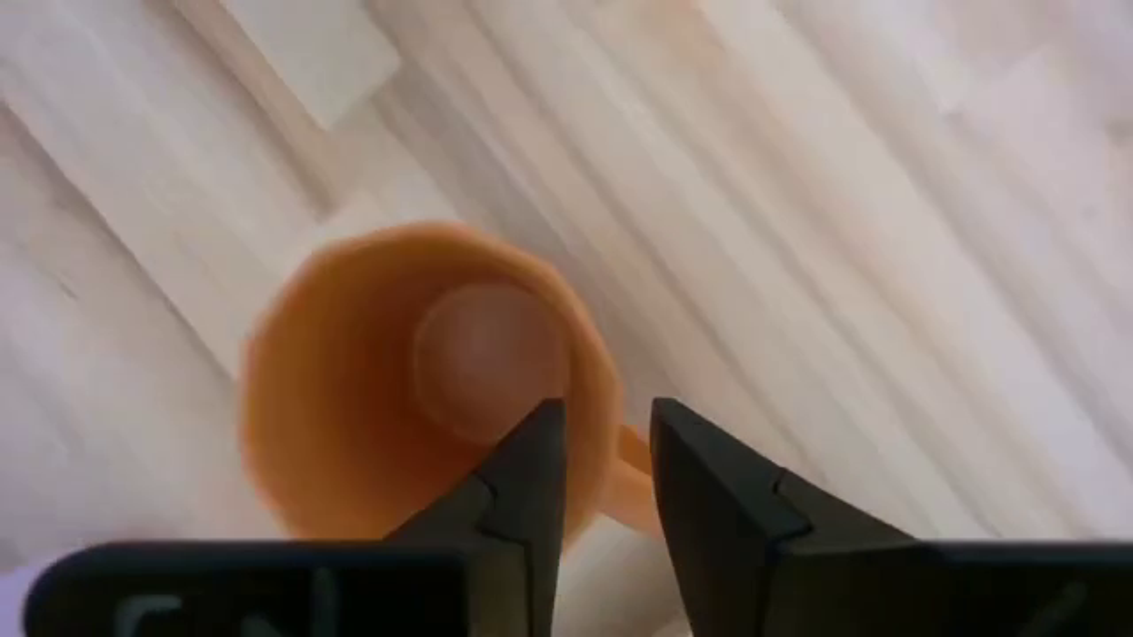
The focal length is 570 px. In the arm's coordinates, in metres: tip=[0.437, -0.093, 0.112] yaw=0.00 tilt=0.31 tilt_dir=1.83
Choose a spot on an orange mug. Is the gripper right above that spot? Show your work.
Orange mug: pixel (427, 330)
Going straight down, the gripper lands at: (615, 353)
Offset right in the image: about -0.073 m
Offset up in the image: about 0.009 m
Image right, in the arm's axes = (cos(yaw), sin(yaw)) = (cos(0.00), sin(0.00)) = (1.000, 0.000)
Image up, in the arm's axes = (-sin(yaw), cos(yaw)) = (0.000, 1.000)
Move = offset right * image right + offset up * image up = -0.073 * (1.000, 0.000) + 0.009 * (0.000, 1.000) = (-0.073, 0.009) m
Goal = tip + move = (0.437, -0.093) + (-0.073, 0.009) = (0.364, -0.084) m
Distance to move = sqrt((-0.073)^2 + 0.009^2) = 0.074 m
Lined up (within 0.02 m)? 0.074 >= 0.02, so no
